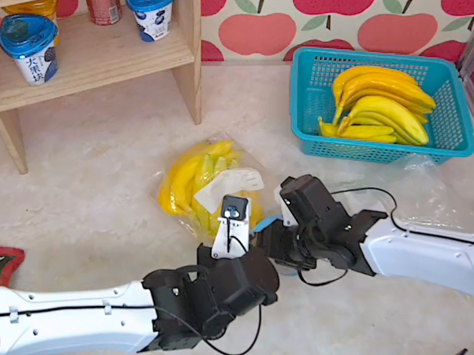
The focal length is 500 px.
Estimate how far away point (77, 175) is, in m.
1.038
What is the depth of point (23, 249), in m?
0.920
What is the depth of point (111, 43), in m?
0.982
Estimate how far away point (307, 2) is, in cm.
115.0
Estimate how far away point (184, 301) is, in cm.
58.3
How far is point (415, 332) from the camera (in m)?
0.837
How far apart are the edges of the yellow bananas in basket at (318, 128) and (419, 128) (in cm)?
20.0
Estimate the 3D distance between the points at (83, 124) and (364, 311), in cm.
68.3
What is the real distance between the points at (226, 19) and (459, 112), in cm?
53.9
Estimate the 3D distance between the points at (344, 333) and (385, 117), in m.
0.440
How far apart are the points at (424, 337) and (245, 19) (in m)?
0.738
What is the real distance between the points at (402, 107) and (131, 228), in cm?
60.3
